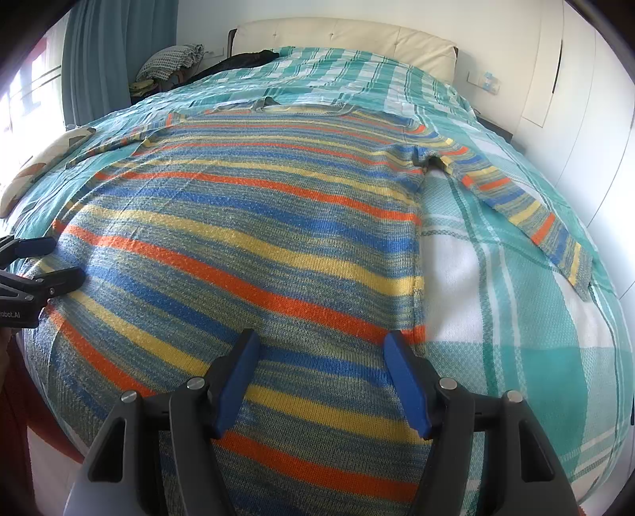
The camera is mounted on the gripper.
From the viewpoint of this photo, the spot at (472,414) is 5 centimetres away.
Checking the spot at (379,437) against the spot at (225,148), the one with less depth is the spot at (379,437).
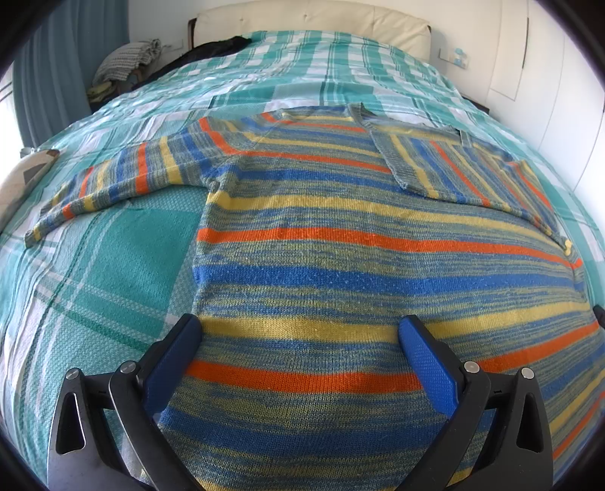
From the viewpoint of this photo, the spot at (210,280) is 11 centimetres away.
Checking the spot at (368,369) against the spot at (461,89), the one with less depth is the spot at (368,369).
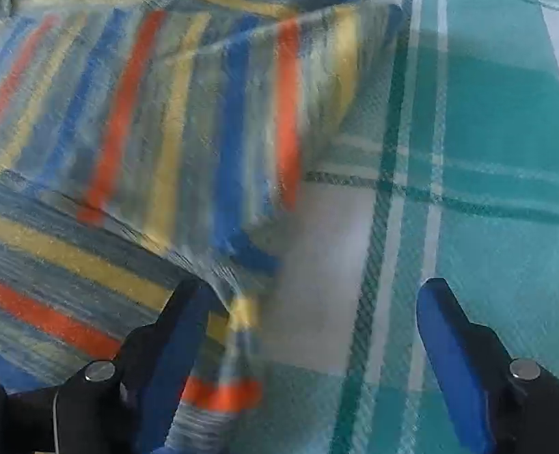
From the viewpoint of this photo, the spot at (343,387) is 14 centimetres away.
Checking the spot at (33,232) against the spot at (240,37), the one with less depth is the spot at (33,232).
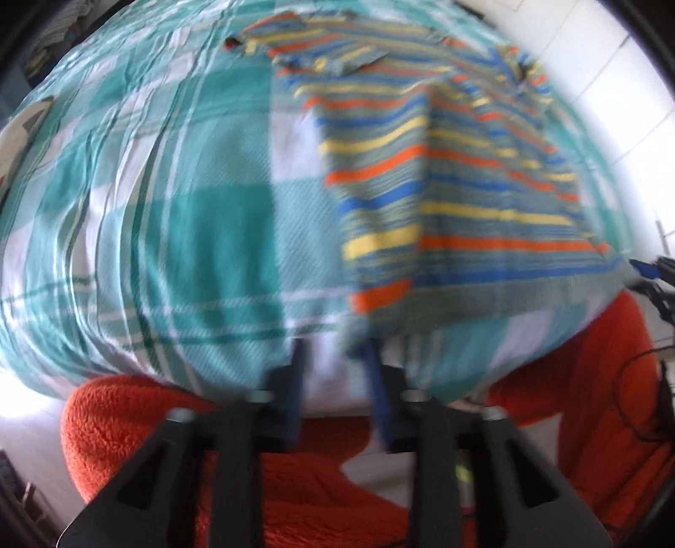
From the viewpoint of this photo, the spot at (193,137) is 17 centimetres away.
Checking the spot at (284,69) against the spot at (282,380), the one with less depth is the spot at (282,380).
